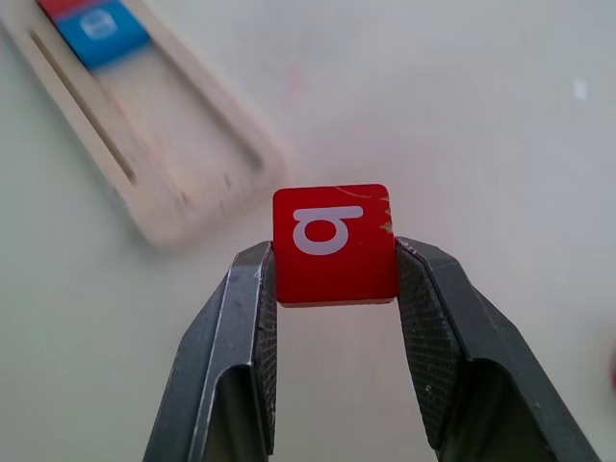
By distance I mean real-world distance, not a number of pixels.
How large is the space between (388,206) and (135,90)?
13.6 centimetres

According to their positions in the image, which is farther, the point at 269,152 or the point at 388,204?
the point at 269,152

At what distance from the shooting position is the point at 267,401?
64 millimetres

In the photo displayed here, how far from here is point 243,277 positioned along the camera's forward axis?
0.08 metres

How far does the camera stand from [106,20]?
17.9 centimetres

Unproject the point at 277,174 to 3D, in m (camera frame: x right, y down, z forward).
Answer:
(-0.010, -0.023, 0.153)

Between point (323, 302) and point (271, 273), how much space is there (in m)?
0.01

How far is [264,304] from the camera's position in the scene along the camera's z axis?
2.81 inches

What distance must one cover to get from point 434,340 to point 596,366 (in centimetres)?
9.2

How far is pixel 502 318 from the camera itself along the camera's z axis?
0.06 m

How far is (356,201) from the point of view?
10.1 centimetres

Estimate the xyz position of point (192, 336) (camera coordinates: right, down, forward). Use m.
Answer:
(-0.019, 0.018, 0.065)

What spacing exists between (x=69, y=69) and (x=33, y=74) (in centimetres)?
2.1

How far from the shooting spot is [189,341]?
0.06 m

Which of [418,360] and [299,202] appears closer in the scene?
[418,360]

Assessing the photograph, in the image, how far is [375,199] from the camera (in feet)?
0.33

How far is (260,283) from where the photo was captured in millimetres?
77

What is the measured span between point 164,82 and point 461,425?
17.6 centimetres

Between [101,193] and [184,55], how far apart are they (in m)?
0.08

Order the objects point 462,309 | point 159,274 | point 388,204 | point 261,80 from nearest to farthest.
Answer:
point 462,309, point 388,204, point 159,274, point 261,80

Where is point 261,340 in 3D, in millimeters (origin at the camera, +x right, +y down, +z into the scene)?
(-7, 19, 65)

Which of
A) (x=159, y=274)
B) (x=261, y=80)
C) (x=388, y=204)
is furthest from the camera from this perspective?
(x=261, y=80)
